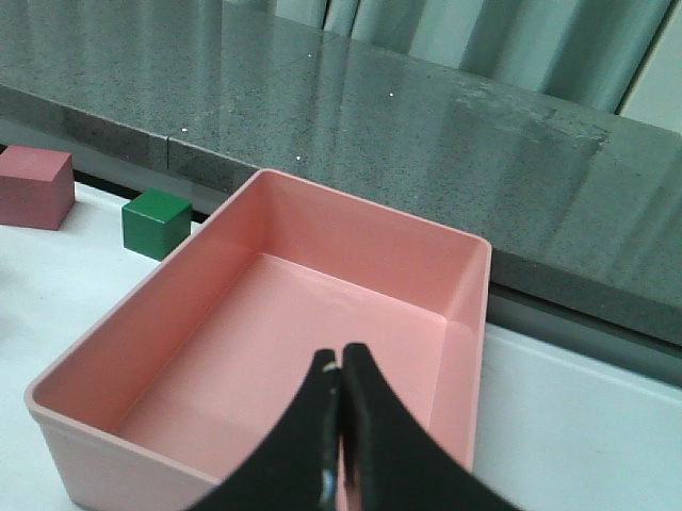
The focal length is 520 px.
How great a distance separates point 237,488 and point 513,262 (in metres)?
0.485

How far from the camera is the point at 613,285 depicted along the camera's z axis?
0.500 metres

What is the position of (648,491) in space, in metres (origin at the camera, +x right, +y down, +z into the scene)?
(0.254, 0.203, 0.431)

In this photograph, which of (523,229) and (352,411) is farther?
(523,229)

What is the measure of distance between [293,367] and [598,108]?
2.926 feet

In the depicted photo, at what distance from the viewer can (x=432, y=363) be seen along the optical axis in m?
0.495

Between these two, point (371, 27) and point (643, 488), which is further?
point (371, 27)

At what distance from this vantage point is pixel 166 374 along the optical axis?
418 millimetres

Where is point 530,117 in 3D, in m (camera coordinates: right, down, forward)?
(0.326, -0.213, 0.895)

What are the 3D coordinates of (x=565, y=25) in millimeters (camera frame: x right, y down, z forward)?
(420, -403, 976)

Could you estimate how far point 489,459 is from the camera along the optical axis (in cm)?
42.5

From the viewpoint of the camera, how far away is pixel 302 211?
1.752 ft

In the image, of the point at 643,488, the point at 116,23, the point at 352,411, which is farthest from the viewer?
the point at 116,23

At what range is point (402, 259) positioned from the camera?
1.743 feet

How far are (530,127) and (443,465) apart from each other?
863 mm

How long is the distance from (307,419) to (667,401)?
567 millimetres

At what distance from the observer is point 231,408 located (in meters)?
0.406

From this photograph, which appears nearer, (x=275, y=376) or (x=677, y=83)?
(x=275, y=376)

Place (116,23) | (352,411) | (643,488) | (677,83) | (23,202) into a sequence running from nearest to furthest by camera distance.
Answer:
1. (352,411)
2. (643,488)
3. (23,202)
4. (116,23)
5. (677,83)

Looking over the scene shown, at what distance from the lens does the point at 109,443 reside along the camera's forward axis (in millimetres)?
266

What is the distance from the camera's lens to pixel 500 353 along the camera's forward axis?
53.0 cm

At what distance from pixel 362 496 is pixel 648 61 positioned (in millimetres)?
1136

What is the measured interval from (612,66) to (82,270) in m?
0.988
